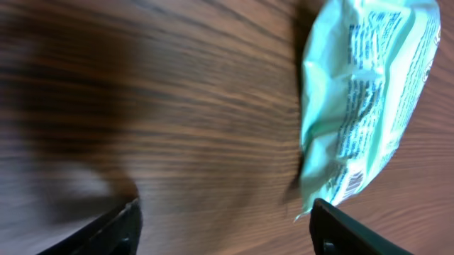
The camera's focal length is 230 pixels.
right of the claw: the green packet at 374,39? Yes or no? Yes.
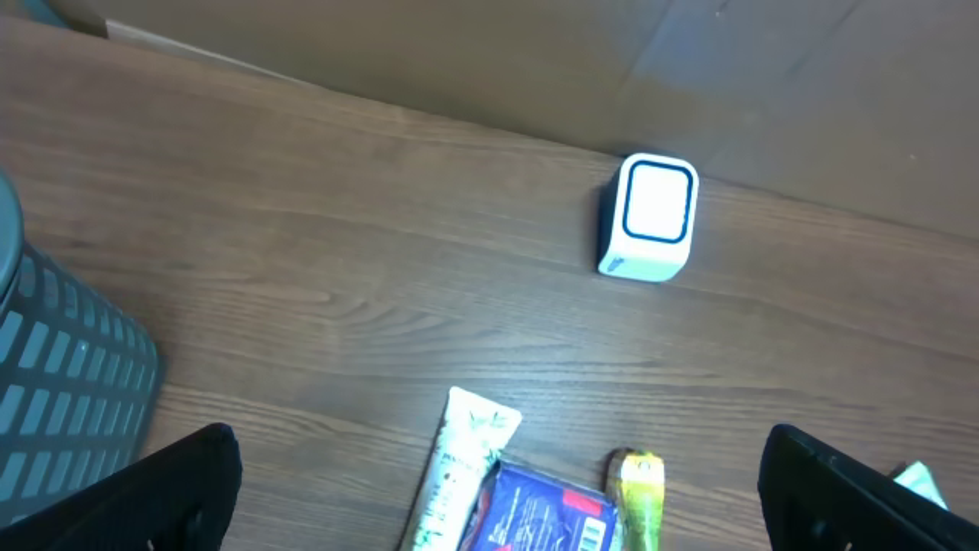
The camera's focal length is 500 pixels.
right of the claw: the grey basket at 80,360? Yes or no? No.
